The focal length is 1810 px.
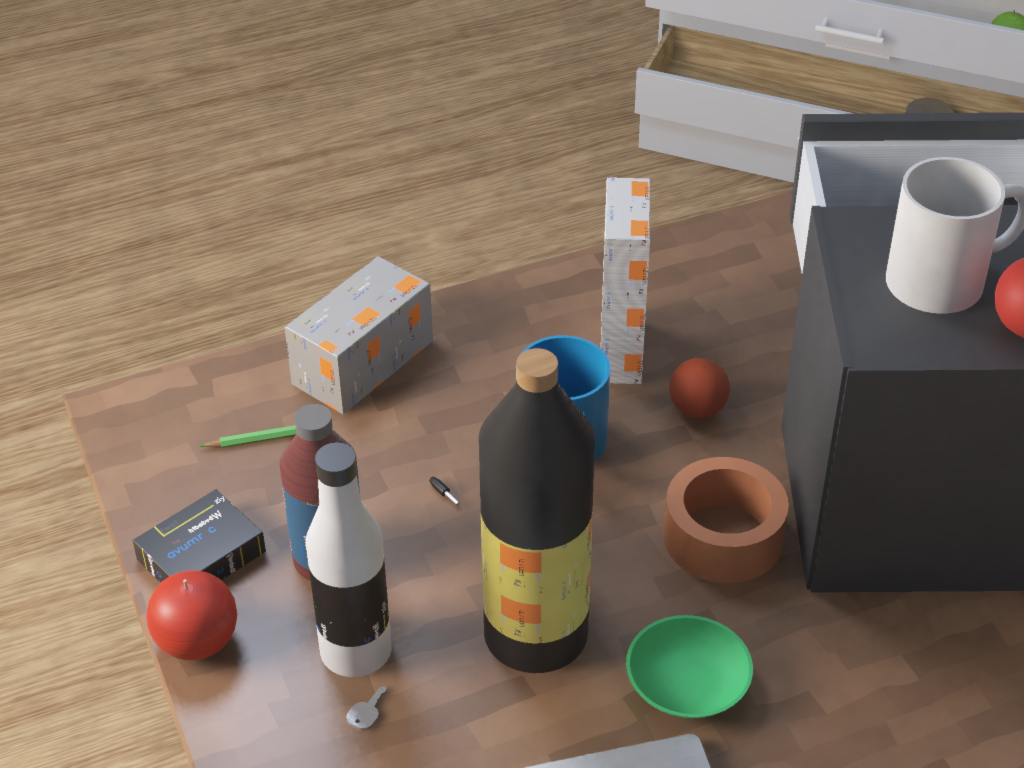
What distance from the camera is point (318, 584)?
4.666 ft

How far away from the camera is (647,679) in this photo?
148.0 cm

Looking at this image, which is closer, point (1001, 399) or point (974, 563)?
point (1001, 399)

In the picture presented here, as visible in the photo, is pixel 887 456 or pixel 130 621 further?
pixel 130 621

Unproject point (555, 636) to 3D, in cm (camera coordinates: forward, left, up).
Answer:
(146.4, -3.5, -20.4)

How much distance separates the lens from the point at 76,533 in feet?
8.832

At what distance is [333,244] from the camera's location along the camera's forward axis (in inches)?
124.97

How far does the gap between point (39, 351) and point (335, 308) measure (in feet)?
4.632

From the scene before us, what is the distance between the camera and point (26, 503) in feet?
8.977

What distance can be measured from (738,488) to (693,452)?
81mm

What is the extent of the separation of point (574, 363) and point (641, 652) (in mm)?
306

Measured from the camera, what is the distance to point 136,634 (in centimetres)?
255.4

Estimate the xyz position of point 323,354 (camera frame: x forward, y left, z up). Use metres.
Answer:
(1.673, 0.174, 0.027)

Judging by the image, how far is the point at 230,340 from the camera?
299.6 centimetres

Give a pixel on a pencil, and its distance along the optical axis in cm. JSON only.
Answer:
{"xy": [252, 437], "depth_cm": 168.1}

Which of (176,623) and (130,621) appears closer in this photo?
(176,623)

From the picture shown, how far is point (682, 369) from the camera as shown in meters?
1.681

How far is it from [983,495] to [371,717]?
528 millimetres
